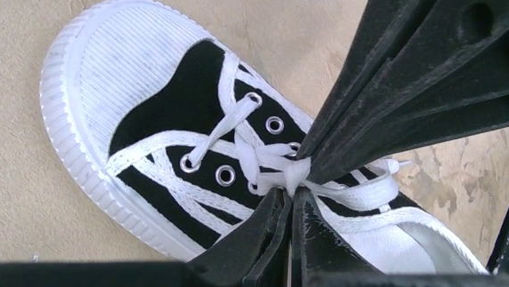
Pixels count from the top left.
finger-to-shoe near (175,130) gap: 2.4 in
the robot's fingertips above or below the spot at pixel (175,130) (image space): below
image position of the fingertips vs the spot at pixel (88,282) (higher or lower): higher
